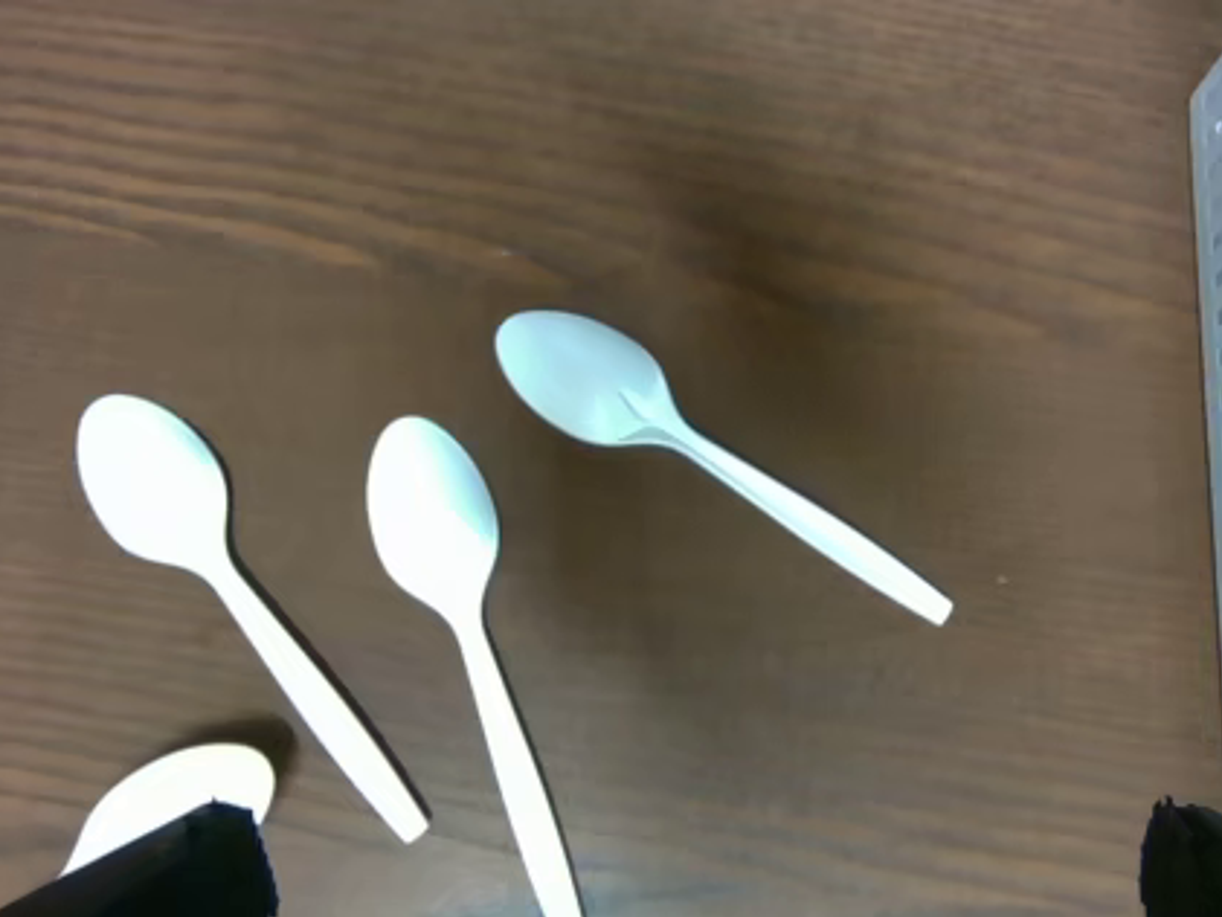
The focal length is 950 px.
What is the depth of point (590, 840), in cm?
27.8
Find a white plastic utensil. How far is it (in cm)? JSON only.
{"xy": [207, 773], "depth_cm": 26.8}
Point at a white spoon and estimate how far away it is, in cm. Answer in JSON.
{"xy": [581, 372], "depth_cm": 30.0}
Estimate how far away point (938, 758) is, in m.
0.288
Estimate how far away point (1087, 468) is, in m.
0.308
